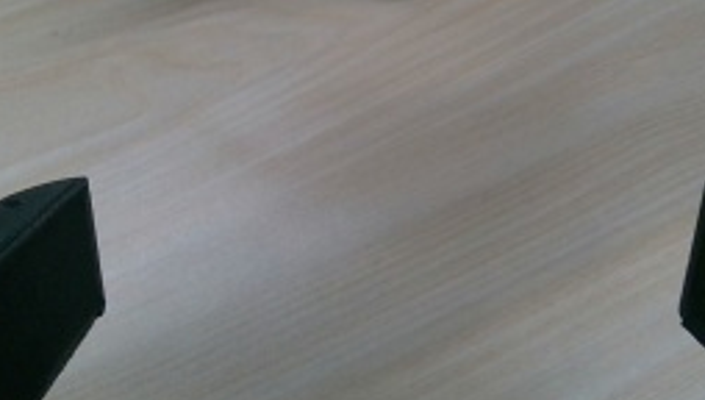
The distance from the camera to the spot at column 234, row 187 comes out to 165 mm.
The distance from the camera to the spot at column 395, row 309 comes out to 150 mm.
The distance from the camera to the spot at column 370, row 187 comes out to 165 mm.
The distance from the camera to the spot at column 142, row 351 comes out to 145 mm.
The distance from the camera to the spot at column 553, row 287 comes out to 152 mm.
